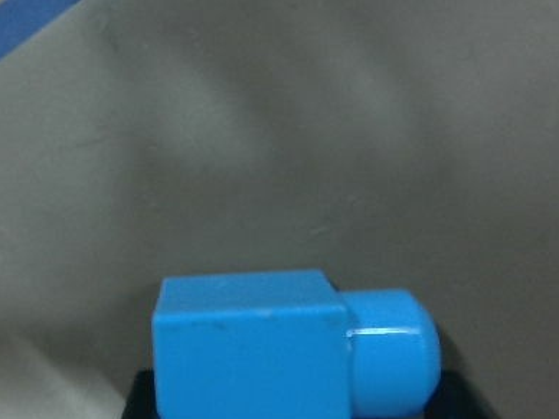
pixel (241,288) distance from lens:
14.7 cm
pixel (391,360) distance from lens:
14.0 cm
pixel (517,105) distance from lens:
16.0 cm
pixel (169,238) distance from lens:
15.7 cm
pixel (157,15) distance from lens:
14.9 cm
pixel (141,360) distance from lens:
16.0 cm
